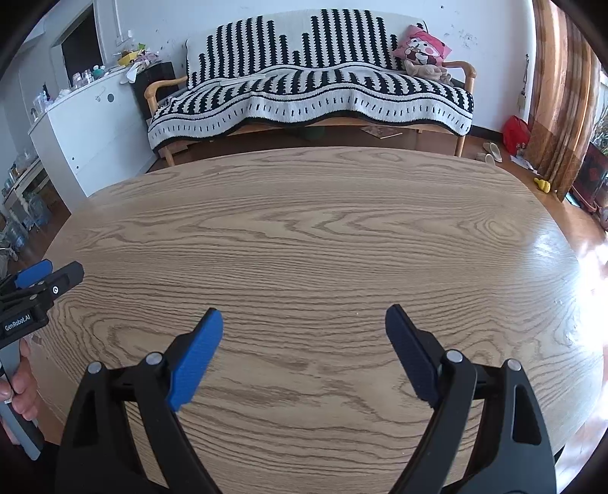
Question: How far away does pixel (x=407, y=303) sit from the point where this was shot? Answer in a sentence.
Answer: Pixel (x=407, y=303) appears at a camera distance of 19.9 centimetres.

Question: Which one is less deep in the scene, pixel (x=154, y=291) or pixel (x=272, y=330)? Answer in a sentence.
Answer: Pixel (x=154, y=291) and pixel (x=272, y=330) differ in depth, and the closer of them is pixel (x=272, y=330).

Question: What distance is pixel (x=237, y=385) from the camera at? Answer in a sentence.
Answer: Seen from the camera, pixel (x=237, y=385) lies at a depth of 16.4 centimetres.

Question: For this photo, is pixel (x=384, y=110) or pixel (x=317, y=159) closer to the camera? Answer in a sentence.
Answer: Comparing pixel (x=384, y=110) and pixel (x=317, y=159), the smaller distance from the camera belongs to pixel (x=317, y=159).

Question: how far is it pixel (x=237, y=385) to pixel (x=384, y=110)
Answer in a sentence.
Answer: The real-world distance between pixel (x=237, y=385) and pixel (x=384, y=110) is approximately 103.7 centimetres.

Question: Need depth of pixel (x=293, y=375) from the camera. Answer in a sentence.
Answer: From where the picture was taken, pixel (x=293, y=375) is about 16.9 centimetres away.

Question: Judging from the image, how far is pixel (x=293, y=375) from pixel (x=407, y=303)? Answer in a sentence.
Answer: The distance of pixel (x=293, y=375) from pixel (x=407, y=303) is about 12.1 centimetres.

Question: Give me the direct distance from pixel (x=272, y=330) to pixel (x=154, y=291). Answer in a sentence.
Answer: The straight-line distance between pixel (x=272, y=330) and pixel (x=154, y=291) is 15.4 centimetres.

